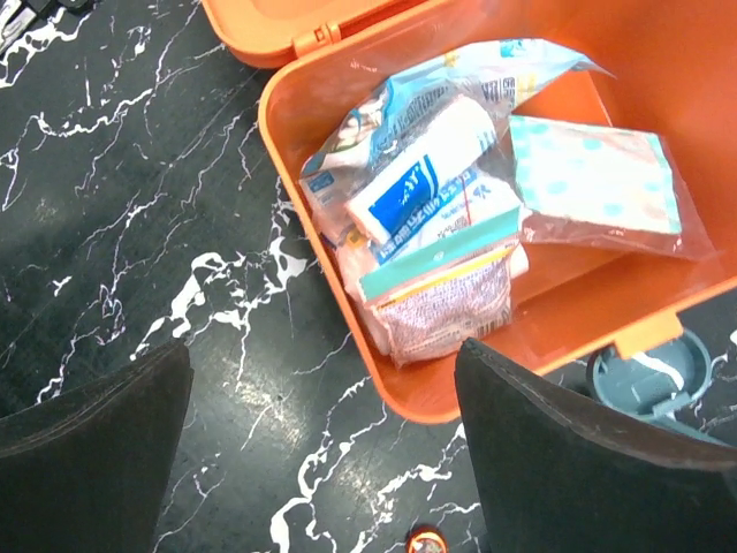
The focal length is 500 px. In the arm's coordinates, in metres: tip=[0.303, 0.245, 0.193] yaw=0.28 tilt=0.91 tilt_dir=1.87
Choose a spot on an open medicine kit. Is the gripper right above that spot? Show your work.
Open medicine kit: at (726, 92)
Spot straight below the gripper: (328, 319)
Gap right in the image: about 0.192 m
Gap up in the image: about 0.112 m
Image right, in the arm's axes = (cos(yaw), sin(yaw)) = (cos(0.28), sin(0.28)) = (0.961, 0.276)
Image up, in the arm's axes = (-sin(yaw), cos(yaw)) = (-0.276, 0.961)
Move = gap right * image right + gap up * image up = 0.192 * (0.961, 0.276) + 0.112 * (-0.276, 0.961) = (0.154, 0.161) m
Target = tip + move = (0.303, 0.245) + (0.154, 0.161) = (0.457, 0.406) m
Length of the move = sqrt(0.154^2 + 0.161^2) = 0.223 m
Lined up (within 0.02 m)? 0.223 >= 0.02, so no
